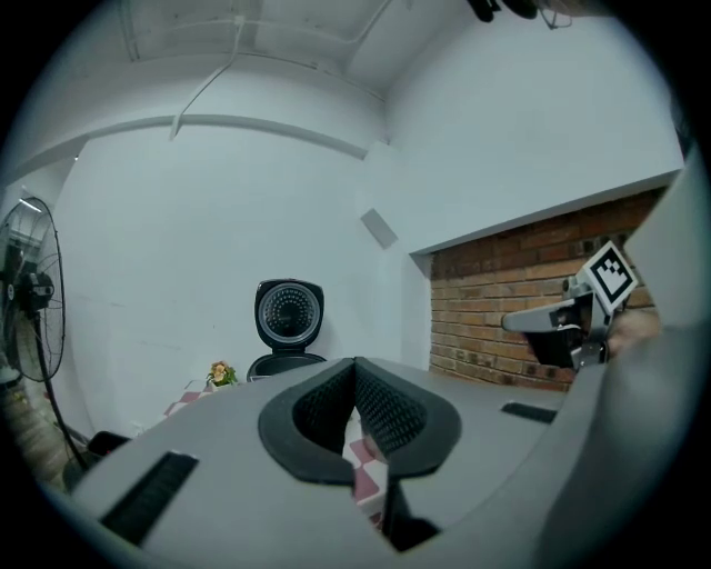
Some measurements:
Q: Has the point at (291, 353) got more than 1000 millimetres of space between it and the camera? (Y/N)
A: N
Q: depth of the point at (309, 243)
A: 804 millimetres
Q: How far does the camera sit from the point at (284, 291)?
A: 605 millimetres
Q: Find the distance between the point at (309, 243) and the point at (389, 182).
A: 579 millimetres
